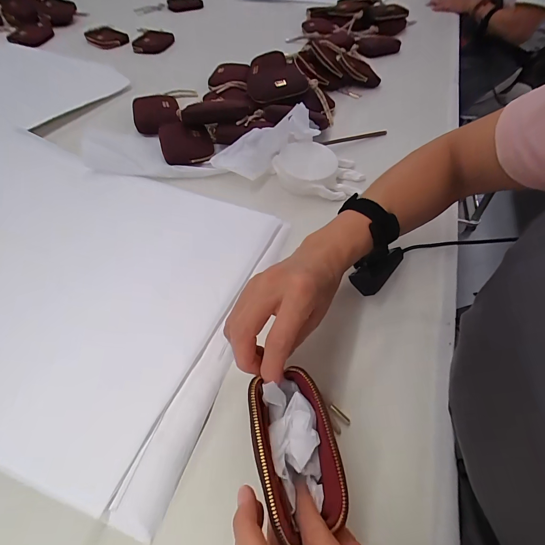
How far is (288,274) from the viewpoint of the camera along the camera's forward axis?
0.251m

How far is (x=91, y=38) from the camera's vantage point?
88.7cm

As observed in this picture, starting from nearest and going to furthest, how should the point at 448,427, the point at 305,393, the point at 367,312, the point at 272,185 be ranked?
the point at 305,393, the point at 448,427, the point at 367,312, the point at 272,185

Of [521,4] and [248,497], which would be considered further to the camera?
[521,4]

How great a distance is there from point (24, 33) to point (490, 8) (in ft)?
4.646

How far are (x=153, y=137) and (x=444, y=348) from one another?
0.564 metres

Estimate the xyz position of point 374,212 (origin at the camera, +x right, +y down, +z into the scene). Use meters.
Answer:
(0.107, -0.063, 0.320)

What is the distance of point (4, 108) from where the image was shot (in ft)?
2.845

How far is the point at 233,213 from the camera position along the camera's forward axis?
0.464 metres

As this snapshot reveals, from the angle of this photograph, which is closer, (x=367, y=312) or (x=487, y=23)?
(x=367, y=312)

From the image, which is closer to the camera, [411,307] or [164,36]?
[411,307]

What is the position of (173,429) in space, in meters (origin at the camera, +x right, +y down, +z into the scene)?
(-0.088, 0.141, 0.291)

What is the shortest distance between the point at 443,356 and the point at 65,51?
1.267 meters

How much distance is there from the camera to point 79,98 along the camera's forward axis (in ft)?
2.636

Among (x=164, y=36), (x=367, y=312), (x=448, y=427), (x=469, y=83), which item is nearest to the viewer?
(x=448, y=427)

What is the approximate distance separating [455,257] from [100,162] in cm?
54.7

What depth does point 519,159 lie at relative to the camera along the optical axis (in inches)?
10.08

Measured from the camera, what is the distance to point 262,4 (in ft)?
3.799

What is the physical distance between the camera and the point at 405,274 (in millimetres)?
380

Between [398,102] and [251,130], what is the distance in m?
0.464

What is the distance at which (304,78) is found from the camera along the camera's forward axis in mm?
604

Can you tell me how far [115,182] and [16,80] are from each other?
0.661 meters

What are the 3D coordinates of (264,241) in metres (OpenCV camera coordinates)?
(-0.011, -0.049, 0.475)
